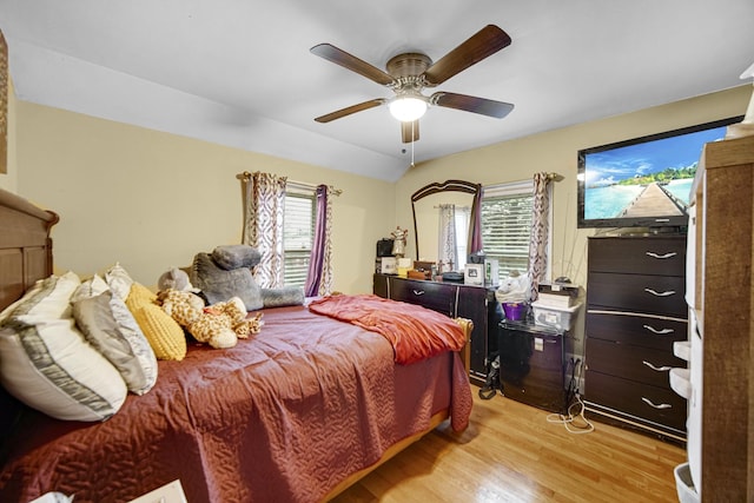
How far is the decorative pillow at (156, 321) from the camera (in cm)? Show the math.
Edge pixels: (135, 282), (179, 361)
True size ~ 43.2 cm
Size in pixels = sqrt((179 - 135)**2 + (361 - 282)**2) = 90 px
Focal length ~ 300 px
Distance from the camera = focal length * true size / size in pixels = 300 * 43.2 / 90 = 144.0 cm
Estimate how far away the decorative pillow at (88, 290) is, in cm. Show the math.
Edge pixels: (71, 300), (105, 281)
True size ~ 17.4 cm
Size in pixels = sqrt((105 - 71)**2 + (300 - 281)**2) = 39 px
Distance from the camera = focal length * true size / size in pixels = 300 * 17.4 / 39 = 133.8 cm
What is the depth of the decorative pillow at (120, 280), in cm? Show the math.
Edge pixels: (106, 270), (129, 294)
True size ~ 17.9 cm
Size in pixels = sqrt((129 - 106)**2 + (294 - 270)**2) = 33 px
Distance from the camera = focal length * true size / size in pixels = 300 * 17.9 / 33 = 162.7 cm
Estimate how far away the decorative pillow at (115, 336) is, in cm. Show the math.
Edge pixels: (82, 297), (150, 390)
True size ~ 40.8 cm
Size in pixels = sqrt((150 - 82)**2 + (390 - 297)**2) = 115 px
Distance from the camera = focal length * true size / size in pixels = 300 * 40.8 / 115 = 106.4 cm
